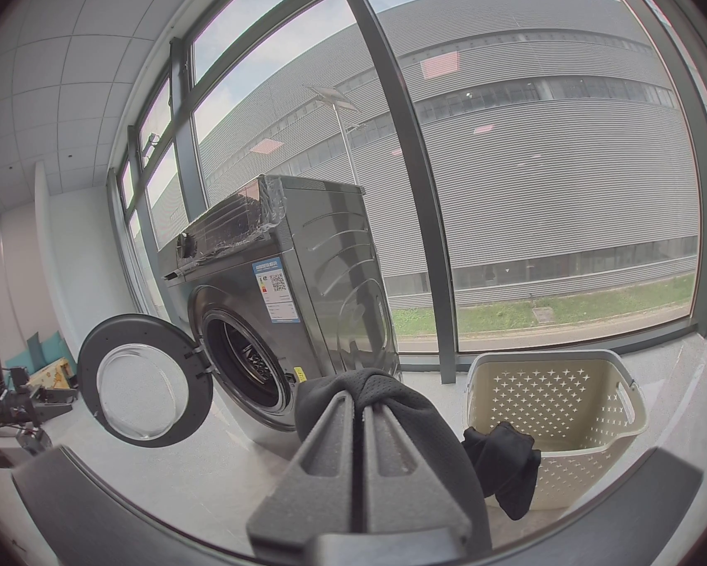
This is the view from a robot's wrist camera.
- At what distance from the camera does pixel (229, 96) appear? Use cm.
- 100.0 cm
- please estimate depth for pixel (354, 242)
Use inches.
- 20.9 in
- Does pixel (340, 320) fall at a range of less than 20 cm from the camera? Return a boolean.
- false
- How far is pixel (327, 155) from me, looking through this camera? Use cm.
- 88.4 cm
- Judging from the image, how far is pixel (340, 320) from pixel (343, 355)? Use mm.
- 73 mm
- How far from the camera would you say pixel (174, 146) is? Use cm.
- 115.4 cm
